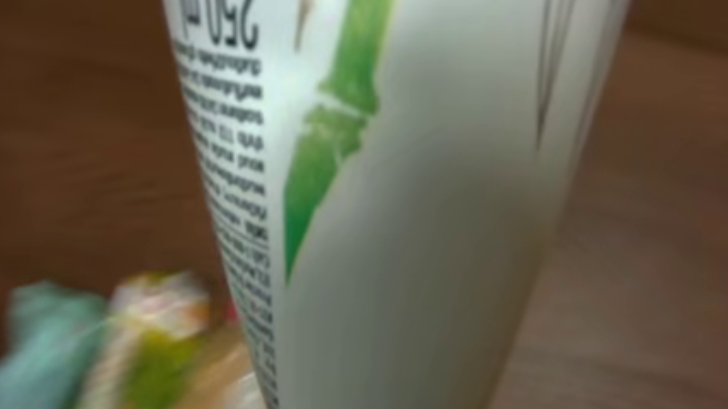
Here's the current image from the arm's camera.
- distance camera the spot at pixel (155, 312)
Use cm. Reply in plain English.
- The scene depth at the spot at pixel (155, 312) is 38.1 cm.
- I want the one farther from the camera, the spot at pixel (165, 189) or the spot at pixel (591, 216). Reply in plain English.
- Between the spot at pixel (591, 216) and the spot at pixel (165, 189), the one that lies farther from the camera is the spot at pixel (165, 189).
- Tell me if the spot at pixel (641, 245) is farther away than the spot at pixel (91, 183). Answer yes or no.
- no
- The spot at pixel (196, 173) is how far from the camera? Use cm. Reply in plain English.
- Relative to the camera, the spot at pixel (196, 173) sits at a depth of 47.0 cm.
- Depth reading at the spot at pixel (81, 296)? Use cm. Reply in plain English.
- Relative to the camera, the spot at pixel (81, 296) sits at a depth of 44.9 cm.
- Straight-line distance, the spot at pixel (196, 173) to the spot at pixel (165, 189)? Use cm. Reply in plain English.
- From the spot at pixel (196, 173) to the spot at pixel (165, 189) it is 2.9 cm.
